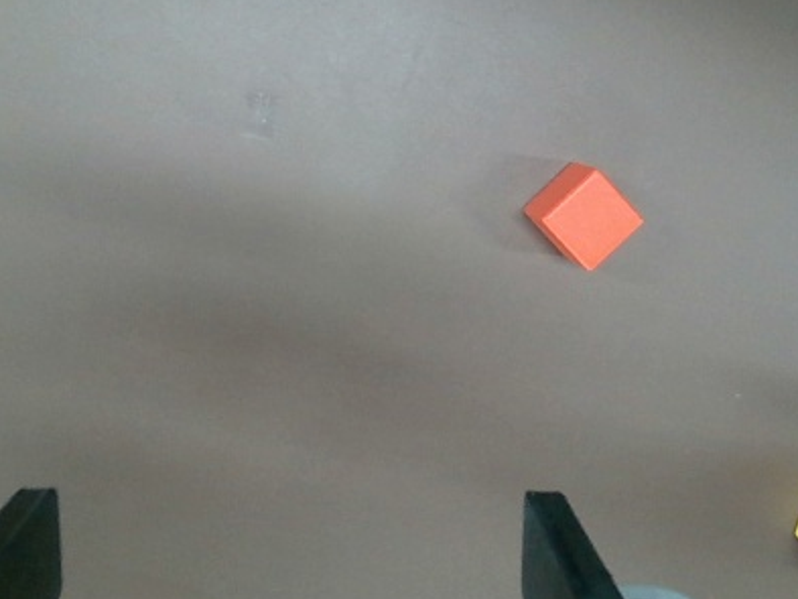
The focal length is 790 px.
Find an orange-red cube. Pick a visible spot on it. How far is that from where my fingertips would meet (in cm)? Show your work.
Where the fingertips would meet: at (294, 509), depth ≈ 16.4 cm
Orange-red cube: at (577, 212), depth ≈ 51.8 cm
Ahead = object depth − fingertip depth = 51.8 − 16.4 = 35.4 cm
Right of the fingertips ≈ 16.4 cm
Down from the fingertips ≈ -6.2 cm
Total distance = √(ahead² + right² + down²) = √(35.4² + 16.4² + (-6.2)²) = 39.5 cm
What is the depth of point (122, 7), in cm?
52.7
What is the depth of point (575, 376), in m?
0.582
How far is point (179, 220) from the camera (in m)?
0.549
